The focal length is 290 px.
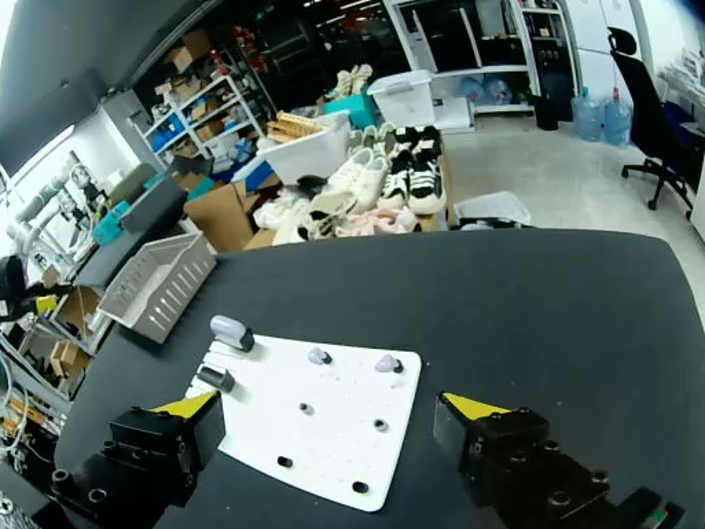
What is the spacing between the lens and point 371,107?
1377mm

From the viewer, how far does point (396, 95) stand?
1.170 meters

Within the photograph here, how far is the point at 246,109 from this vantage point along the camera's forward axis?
3.033 metres

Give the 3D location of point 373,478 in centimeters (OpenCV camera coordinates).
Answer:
(2.1, 18.0, 19.6)

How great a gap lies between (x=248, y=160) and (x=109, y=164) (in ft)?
8.389

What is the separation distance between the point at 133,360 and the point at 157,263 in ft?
1.164

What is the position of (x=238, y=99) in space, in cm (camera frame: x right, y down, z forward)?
(-132.9, -204.9, 292.8)

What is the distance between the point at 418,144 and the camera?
1.046m

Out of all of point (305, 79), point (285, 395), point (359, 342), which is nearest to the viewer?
point (285, 395)

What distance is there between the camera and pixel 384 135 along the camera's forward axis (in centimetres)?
118.7

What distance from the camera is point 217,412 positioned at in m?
0.085

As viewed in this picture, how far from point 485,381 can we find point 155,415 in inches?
10.21

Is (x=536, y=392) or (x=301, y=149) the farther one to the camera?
(x=301, y=149)

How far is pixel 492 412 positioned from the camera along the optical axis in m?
0.080

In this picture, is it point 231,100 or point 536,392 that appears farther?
point 231,100

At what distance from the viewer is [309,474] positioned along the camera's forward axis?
0.699 feet

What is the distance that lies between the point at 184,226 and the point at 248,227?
0.375 meters

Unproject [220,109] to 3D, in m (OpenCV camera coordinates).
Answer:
(-1.613, -2.021, 3.031)

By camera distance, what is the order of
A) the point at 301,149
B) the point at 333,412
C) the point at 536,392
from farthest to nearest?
the point at 301,149 → the point at 333,412 → the point at 536,392

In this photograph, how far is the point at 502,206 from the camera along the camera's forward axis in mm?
1476

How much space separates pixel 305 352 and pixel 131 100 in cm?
578.4

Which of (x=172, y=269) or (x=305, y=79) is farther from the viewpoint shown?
(x=305, y=79)

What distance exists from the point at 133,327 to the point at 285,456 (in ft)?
1.198
